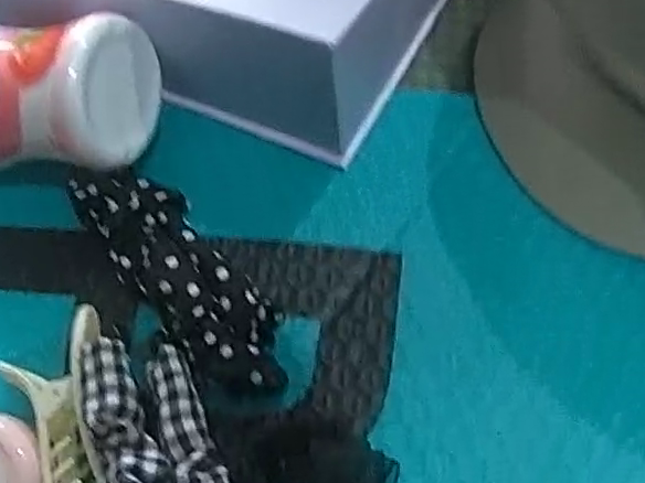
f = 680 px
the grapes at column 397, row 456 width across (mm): No grapes in view
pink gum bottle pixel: column 25, row 95
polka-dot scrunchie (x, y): column 180, row 271
